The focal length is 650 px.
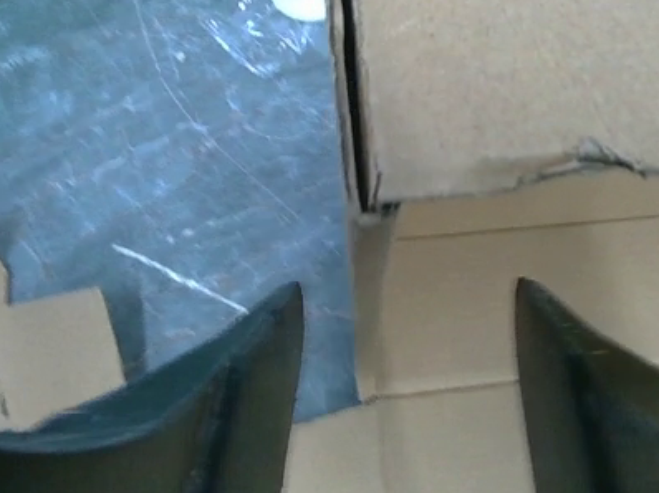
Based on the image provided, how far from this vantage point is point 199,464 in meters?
0.082

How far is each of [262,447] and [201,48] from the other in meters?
0.212

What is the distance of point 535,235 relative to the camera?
25.3cm

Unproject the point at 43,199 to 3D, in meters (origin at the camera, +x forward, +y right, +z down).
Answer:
(0.268, -0.110, -0.019)

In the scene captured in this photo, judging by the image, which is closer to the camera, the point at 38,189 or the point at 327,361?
the point at 327,361

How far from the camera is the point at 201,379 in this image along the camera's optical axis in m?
0.093

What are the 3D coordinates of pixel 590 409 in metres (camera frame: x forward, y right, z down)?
(0.085, 0.035, 0.022)

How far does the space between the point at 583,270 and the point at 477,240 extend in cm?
4.4

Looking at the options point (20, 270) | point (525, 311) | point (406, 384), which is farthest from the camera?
point (20, 270)

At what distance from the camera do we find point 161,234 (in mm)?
261

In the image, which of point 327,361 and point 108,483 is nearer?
point 108,483

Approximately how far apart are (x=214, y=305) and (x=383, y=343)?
0.213 feet

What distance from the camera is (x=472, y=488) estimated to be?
0.228m

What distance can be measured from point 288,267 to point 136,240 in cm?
5.9

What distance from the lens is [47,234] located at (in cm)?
26.3

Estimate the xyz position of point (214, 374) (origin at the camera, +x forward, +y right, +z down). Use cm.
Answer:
(9.5, -1.6, 1.8)

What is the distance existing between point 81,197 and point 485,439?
18.0cm

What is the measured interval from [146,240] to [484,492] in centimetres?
15.7

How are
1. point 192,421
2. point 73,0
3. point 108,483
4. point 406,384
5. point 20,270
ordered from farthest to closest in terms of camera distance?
point 73,0, point 20,270, point 406,384, point 192,421, point 108,483

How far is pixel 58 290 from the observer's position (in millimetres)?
257

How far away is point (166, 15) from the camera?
0.288 m

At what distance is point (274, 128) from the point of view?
27.1 centimetres

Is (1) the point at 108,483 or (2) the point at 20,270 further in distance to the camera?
(2) the point at 20,270
